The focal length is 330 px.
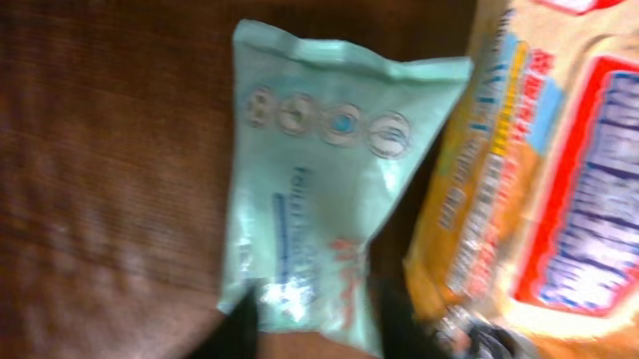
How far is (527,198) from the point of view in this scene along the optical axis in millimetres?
104

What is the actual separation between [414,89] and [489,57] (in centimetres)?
2.6

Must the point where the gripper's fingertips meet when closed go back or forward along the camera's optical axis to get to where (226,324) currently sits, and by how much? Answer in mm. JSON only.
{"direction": "back", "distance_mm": 28}

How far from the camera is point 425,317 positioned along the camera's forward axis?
0.407 ft

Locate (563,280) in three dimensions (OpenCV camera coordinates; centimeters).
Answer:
(8.1, 3.3, 10.7)

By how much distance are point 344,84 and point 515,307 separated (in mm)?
95

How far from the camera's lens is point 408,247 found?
14.9cm

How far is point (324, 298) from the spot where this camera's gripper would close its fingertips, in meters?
0.031

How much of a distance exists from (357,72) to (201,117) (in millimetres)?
77

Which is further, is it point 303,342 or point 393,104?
point 303,342

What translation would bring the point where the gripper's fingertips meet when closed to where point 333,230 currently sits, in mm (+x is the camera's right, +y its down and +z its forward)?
(6, -16, 19)

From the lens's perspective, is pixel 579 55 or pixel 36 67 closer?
pixel 579 55

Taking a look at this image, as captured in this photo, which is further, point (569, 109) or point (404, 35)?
point (404, 35)

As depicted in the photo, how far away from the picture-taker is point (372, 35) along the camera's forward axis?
130 mm

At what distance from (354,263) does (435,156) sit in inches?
2.30

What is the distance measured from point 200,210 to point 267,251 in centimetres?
5.2

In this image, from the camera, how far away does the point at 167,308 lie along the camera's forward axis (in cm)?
17.1

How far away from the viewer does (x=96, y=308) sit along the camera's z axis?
0.576 ft

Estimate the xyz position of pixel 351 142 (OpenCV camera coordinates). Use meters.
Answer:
(0.010, -0.013, 0.108)

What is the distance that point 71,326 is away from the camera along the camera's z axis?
180mm

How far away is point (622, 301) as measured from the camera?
107 mm

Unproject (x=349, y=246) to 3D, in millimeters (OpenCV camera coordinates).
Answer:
(10, 23, 115)

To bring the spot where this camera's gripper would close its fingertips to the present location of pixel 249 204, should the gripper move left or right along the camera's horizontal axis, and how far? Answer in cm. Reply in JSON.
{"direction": "left", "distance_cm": 2.6}

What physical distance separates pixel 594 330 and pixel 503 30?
0.347 ft

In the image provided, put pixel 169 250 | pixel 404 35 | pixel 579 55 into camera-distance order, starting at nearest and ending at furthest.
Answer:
pixel 579 55, pixel 404 35, pixel 169 250

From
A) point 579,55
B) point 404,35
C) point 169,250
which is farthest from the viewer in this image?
point 169,250

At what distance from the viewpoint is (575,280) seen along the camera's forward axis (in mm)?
107
